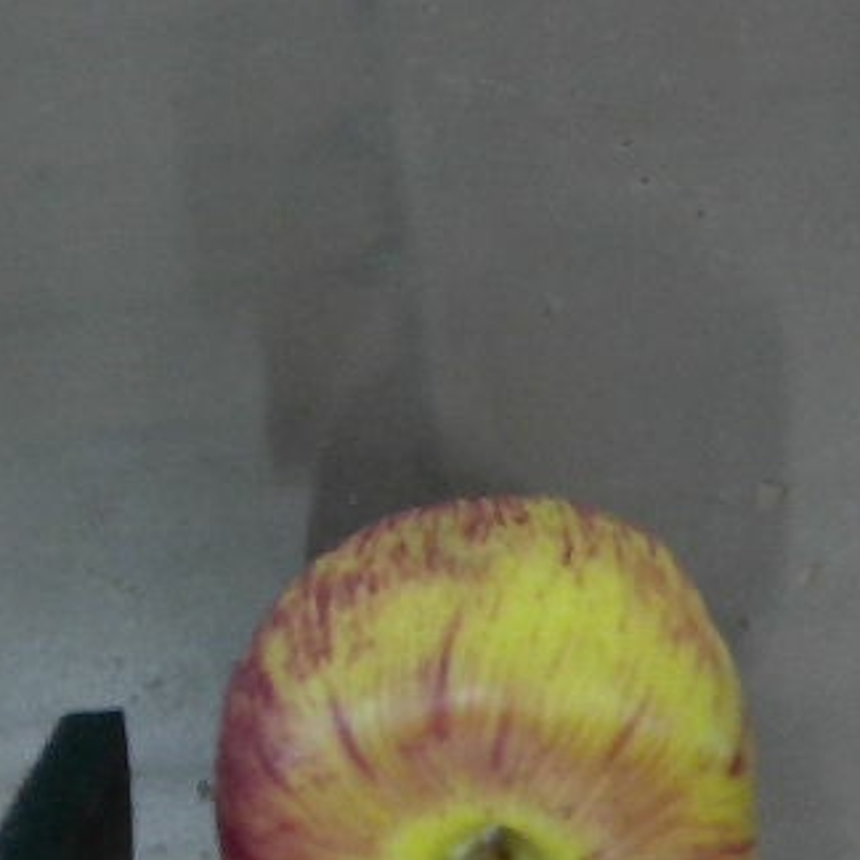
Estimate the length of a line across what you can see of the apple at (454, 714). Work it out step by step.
True size ≈ 5.7 cm
Edge pixels: (224, 714), (741, 714)
Apparent size = 741 - 224 = 517 px
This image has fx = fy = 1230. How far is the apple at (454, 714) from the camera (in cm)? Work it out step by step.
Distance = focal length × true size / apparent size = 1230 × 5.7 / 517 = 13.6 cm
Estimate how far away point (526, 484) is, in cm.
18.5
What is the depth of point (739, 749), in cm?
13.1
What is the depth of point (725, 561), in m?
0.186
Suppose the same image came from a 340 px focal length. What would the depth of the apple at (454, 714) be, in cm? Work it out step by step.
Distance = focal length × true size / apparent size = 340 × 5.7 / 517 = 3.7 cm
